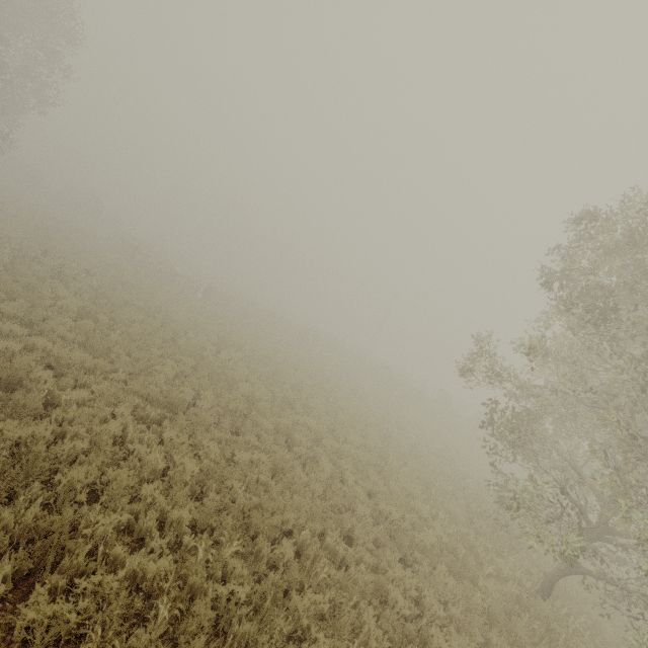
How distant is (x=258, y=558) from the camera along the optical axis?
19.8ft

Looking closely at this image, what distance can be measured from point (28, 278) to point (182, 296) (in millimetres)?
13989

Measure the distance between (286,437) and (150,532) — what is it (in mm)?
5699

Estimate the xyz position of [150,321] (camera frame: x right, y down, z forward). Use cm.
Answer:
(-804, -12, 1500)

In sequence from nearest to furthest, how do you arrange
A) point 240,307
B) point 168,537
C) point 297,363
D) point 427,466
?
point 168,537, point 427,466, point 297,363, point 240,307

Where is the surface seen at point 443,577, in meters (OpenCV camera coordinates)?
(2.88, 6.09, 7.77)

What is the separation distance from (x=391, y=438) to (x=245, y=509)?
11105mm

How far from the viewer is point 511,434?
9.41 m

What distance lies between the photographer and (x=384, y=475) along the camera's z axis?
12391 mm

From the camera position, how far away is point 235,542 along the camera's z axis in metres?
5.45

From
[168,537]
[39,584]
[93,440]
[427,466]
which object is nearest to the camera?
[39,584]

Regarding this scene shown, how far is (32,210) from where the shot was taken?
1142 inches

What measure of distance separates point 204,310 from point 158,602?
2242 centimetres

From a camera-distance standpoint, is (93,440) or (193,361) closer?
(93,440)

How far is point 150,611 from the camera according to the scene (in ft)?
13.6

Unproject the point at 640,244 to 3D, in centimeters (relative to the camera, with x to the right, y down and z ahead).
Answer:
(760, -191, 779)

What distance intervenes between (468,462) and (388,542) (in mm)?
13871

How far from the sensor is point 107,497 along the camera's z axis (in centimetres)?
562

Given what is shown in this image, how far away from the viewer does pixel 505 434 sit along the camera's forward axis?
9.49m

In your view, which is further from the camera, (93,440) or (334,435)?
(334,435)

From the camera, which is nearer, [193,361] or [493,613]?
[493,613]
